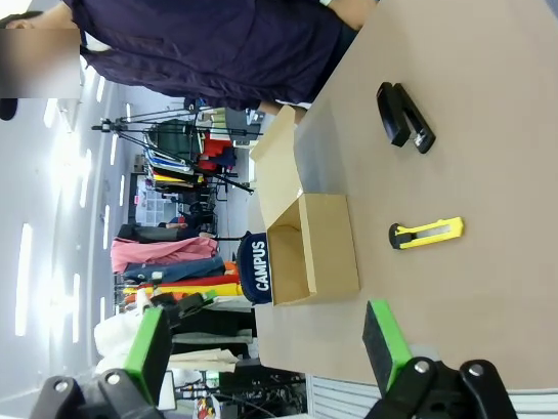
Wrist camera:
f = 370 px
<question>What is the depth value of the point at (262, 343)? I need it in cm. No need to be exact. Spell it out.</question>
<answer>one hundred eighteen centimetres</answer>
<question>Quick one: depth of the point at (372, 290)? I need it in cm. No need to be exact. Spell it out.</question>
<answer>fifty-nine centimetres</answer>
<question>I want to know how far the point at (12, 163) is from the camera. I need it in cm. No need to be exact. Spell it out.</question>
<answer>two hundred eighty centimetres</answer>
<question>Is the point at (12, 205) in excess of 200 centimetres from the lens?</question>
<answer>yes</answer>
<question>What depth would a depth sensor at the camera report for the point at (300, 288)? I need it in cm. No need to be exact. Spell it out.</question>
<answer>eighty-three centimetres</answer>
